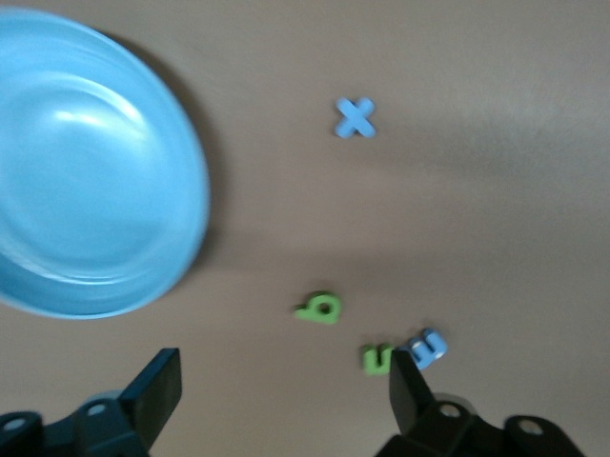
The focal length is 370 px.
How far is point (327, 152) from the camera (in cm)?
25.6
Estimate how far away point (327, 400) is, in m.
0.319
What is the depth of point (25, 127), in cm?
24.5
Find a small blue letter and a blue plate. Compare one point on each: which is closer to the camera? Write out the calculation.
Small blue letter: pixel (427, 347), depth ≈ 29.8 cm
Blue plate: pixel (96, 171), depth ≈ 25.4 cm
Depths: 25.4 < 29.8
Closer: blue plate
